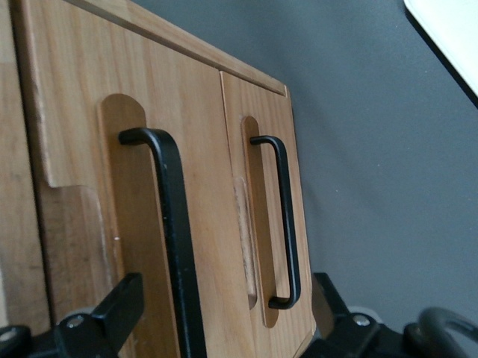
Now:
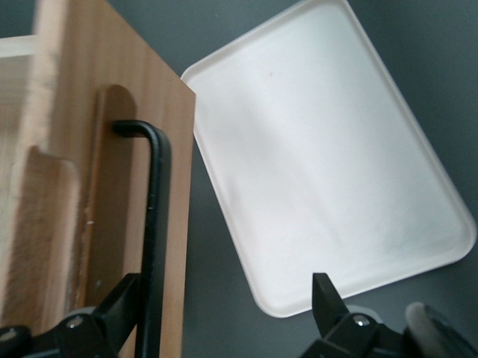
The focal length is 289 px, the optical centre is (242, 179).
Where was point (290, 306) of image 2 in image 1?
out of view
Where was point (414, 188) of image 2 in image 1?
out of view
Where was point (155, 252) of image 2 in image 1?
moved
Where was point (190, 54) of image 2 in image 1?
out of view
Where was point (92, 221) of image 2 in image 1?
moved
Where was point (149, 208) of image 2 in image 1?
moved
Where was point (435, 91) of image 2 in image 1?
out of view
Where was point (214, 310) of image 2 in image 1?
out of view
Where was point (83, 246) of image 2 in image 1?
moved
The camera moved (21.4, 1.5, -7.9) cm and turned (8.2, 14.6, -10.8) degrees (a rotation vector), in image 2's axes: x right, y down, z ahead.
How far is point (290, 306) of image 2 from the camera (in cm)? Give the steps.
Same point in image 1: out of view, so can't triangulate
Depth ≈ 37.4 cm
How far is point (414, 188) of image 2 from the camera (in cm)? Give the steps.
Same point in image 1: out of view, so can't triangulate
Depth ≈ 34.8 cm
